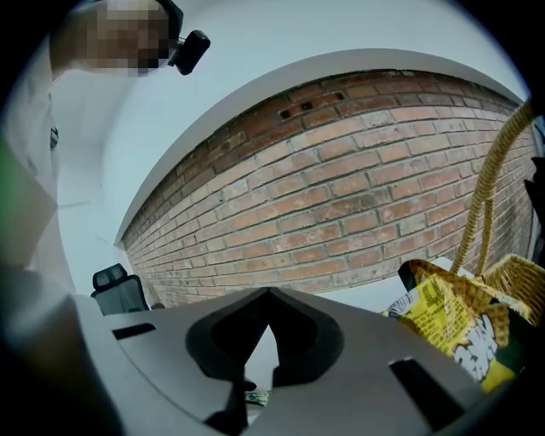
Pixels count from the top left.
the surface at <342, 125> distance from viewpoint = 30.6 cm
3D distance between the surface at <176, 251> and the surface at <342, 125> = 95.2 cm
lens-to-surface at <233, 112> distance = 33.1 cm
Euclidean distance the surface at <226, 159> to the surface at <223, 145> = 6.2 cm
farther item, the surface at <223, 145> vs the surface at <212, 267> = the surface at <212, 267>
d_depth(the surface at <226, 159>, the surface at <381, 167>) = 14.8 cm
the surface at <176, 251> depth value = 64.3 cm
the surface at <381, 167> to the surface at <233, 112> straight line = 48.3 cm
